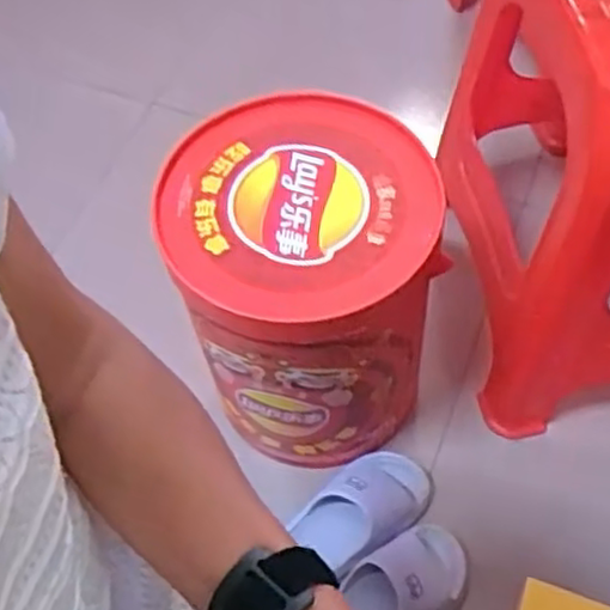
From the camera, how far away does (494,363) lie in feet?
3.186

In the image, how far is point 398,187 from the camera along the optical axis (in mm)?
732

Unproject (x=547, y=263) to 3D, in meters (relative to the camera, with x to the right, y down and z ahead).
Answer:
(0.252, -0.043, 0.836)

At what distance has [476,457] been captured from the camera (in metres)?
0.943

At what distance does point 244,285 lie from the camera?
2.256 ft

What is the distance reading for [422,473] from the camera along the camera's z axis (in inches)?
36.69

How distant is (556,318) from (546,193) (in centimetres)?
34.6

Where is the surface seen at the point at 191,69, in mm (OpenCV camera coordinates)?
(-262, -547, 1950)

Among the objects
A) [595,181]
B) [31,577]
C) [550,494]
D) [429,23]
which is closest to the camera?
[31,577]

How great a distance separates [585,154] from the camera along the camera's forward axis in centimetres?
72.6

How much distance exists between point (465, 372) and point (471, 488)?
0.137 meters

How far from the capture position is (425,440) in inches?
37.27

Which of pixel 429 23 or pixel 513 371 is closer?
pixel 513 371

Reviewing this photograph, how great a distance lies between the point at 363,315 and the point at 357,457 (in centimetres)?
29.8

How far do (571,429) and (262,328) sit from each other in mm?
462

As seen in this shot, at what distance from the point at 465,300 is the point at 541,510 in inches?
10.16

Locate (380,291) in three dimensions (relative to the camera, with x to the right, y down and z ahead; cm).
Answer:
(6.3, -1.1, 66.6)

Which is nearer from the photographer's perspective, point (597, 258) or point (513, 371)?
point (597, 258)

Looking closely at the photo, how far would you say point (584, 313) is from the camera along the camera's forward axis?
832 mm

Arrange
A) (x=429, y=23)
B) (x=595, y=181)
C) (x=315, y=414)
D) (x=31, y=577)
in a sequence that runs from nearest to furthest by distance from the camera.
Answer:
(x=31, y=577) → (x=595, y=181) → (x=315, y=414) → (x=429, y=23)

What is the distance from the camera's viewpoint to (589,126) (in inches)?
27.46

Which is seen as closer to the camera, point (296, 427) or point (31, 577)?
point (31, 577)

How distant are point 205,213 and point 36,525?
0.484 metres
